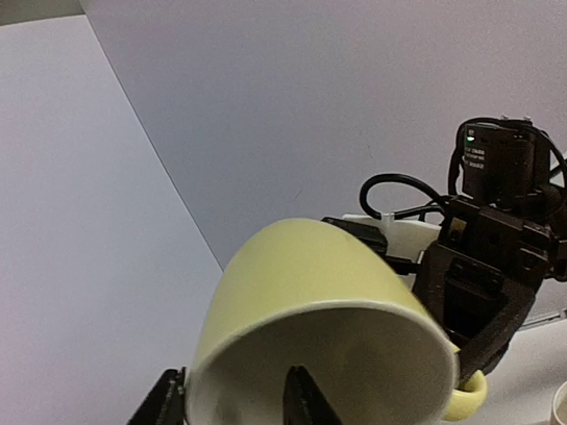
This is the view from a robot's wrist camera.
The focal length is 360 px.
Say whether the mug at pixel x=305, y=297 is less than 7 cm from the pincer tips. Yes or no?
Yes.
